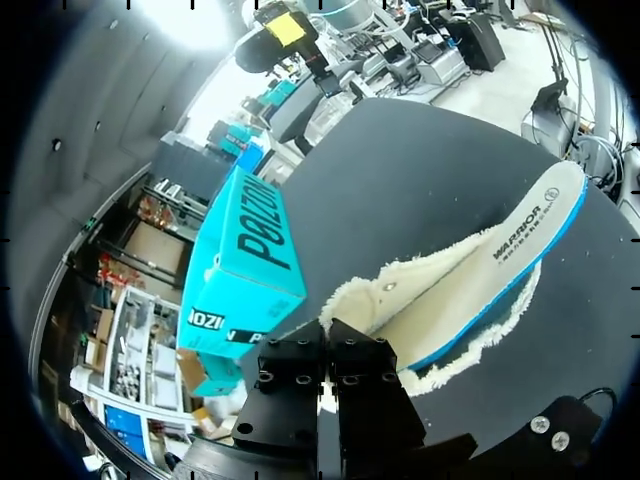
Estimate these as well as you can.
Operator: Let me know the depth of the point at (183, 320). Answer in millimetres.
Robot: 386 mm
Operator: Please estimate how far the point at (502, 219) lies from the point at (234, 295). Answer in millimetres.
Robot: 359 mm
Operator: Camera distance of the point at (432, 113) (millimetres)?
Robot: 297 mm
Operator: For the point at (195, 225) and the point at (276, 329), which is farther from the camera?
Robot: the point at (195, 225)
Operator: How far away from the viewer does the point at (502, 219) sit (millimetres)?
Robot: 166 mm
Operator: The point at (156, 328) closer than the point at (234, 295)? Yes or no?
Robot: no
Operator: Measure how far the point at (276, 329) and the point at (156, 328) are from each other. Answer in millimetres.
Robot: 2241 mm
